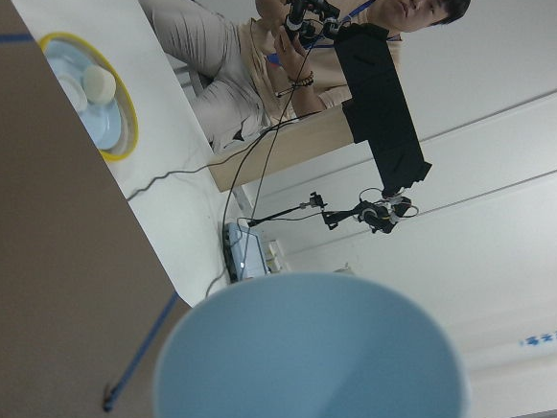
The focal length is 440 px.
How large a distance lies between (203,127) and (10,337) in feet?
3.335

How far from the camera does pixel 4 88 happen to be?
1.546 ft

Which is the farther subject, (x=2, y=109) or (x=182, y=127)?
(x=182, y=127)

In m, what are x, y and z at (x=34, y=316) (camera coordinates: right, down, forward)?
(-0.230, 0.102, 0.416)

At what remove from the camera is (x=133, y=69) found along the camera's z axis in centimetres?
99.6

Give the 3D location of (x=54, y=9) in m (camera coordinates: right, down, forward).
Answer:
(-0.402, -0.358, 0.784)

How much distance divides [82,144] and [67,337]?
0.248 m

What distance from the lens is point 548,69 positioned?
219.6 cm

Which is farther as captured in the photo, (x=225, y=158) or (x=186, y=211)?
(x=225, y=158)

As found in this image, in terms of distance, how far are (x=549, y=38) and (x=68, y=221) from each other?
2.427 meters

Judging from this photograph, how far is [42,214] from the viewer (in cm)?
46.6

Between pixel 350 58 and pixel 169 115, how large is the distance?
18.31 inches

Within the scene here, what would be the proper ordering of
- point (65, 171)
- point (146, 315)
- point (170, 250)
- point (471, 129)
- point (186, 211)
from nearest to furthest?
point (65, 171), point (146, 315), point (170, 250), point (186, 211), point (471, 129)

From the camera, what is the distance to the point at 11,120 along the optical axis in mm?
467

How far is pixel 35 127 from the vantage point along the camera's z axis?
0.497 metres

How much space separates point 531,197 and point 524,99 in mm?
529

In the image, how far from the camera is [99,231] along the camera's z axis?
21.35 inches

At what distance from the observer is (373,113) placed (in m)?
1.116

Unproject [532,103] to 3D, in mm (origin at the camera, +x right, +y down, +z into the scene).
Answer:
(1284, -536, 2259)

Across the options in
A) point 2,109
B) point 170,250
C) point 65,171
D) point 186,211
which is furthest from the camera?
point 186,211

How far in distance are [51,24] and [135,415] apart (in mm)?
655

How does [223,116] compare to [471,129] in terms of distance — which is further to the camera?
[471,129]

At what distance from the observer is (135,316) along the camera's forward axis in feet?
1.822
